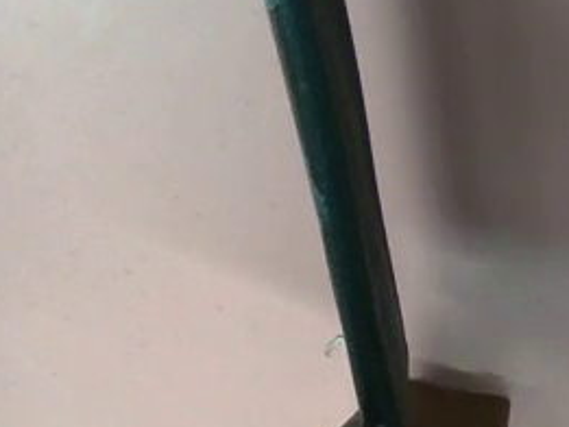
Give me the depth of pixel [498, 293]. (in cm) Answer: 14.6 cm
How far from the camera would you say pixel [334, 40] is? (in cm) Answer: 10.6 cm
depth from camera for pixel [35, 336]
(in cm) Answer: 16.9 cm
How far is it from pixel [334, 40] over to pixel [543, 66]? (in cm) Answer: 3.2 cm
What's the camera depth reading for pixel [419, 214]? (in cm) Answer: 14.0 cm
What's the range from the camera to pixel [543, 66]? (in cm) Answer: 12.3 cm
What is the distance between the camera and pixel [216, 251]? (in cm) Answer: 15.1 cm
